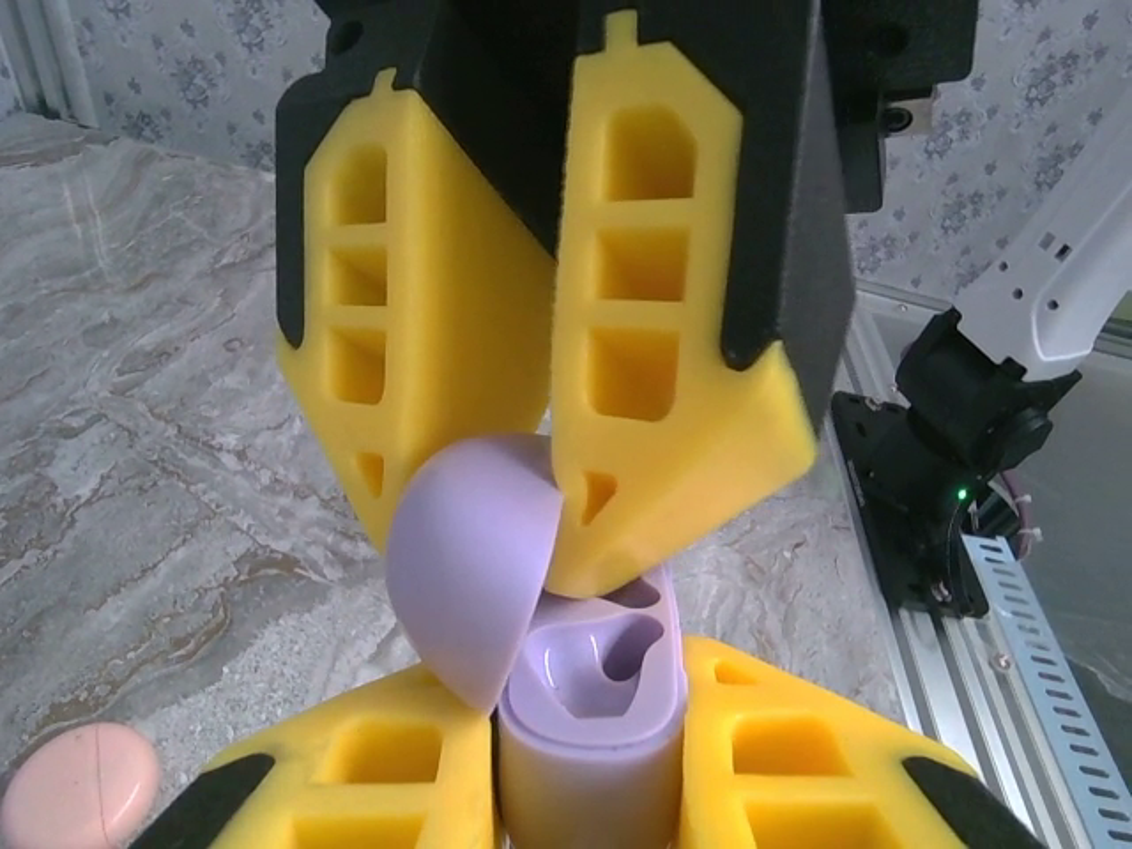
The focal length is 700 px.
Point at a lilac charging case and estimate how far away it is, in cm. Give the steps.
Position in the image: (595, 697)
Edge pixels: (499, 708), (685, 708)
Apparent size = 685 − 499 = 186 px
Physical size ≈ 1.8 cm
Depth = focal length × physical size / apparent size = 700 × 1.8 / 186 = 6.8 cm
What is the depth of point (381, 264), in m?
0.095
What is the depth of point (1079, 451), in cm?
62.0
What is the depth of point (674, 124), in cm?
7.2
